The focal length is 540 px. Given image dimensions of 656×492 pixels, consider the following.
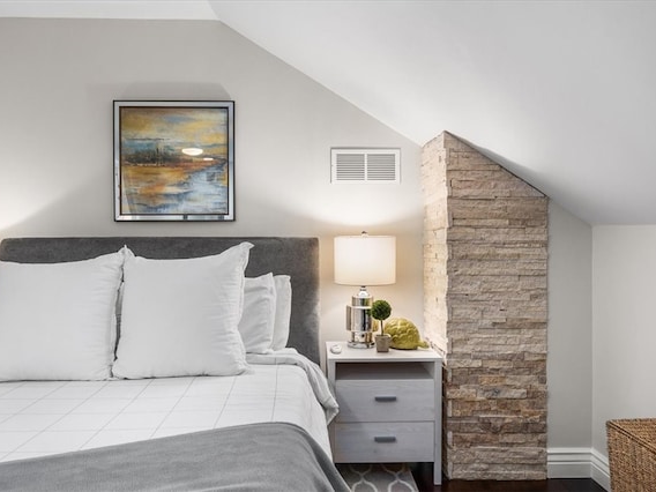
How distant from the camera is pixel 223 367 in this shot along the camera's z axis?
225 cm

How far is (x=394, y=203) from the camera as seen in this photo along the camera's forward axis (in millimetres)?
3182

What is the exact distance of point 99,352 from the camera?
229 cm

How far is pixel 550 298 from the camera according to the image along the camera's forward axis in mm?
2866

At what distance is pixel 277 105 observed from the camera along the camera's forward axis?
3.16m

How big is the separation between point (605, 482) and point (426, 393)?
985 millimetres

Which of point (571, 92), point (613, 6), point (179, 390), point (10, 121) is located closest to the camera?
point (613, 6)

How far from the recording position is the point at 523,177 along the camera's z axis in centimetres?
271

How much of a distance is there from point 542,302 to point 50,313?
2346 millimetres

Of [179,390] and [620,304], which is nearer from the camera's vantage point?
[179,390]

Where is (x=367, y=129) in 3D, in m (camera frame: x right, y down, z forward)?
(0.23, -0.68, 3.17)

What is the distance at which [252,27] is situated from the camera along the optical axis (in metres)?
2.92

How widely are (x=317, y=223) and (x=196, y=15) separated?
54.7 inches

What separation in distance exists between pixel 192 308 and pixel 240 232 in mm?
930

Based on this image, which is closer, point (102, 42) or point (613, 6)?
point (613, 6)

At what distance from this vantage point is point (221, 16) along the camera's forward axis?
3058 mm

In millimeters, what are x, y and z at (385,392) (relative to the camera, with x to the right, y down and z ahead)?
(291, 743, 2740)

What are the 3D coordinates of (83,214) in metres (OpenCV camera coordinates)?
(-1.42, -0.18, 3.11)

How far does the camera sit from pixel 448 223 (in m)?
2.72

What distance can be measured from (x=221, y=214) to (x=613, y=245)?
6.87ft

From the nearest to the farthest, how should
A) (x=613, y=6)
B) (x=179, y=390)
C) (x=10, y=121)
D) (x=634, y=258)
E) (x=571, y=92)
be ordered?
(x=613, y=6)
(x=571, y=92)
(x=179, y=390)
(x=634, y=258)
(x=10, y=121)

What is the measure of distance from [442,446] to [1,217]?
110 inches

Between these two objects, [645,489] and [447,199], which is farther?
[447,199]
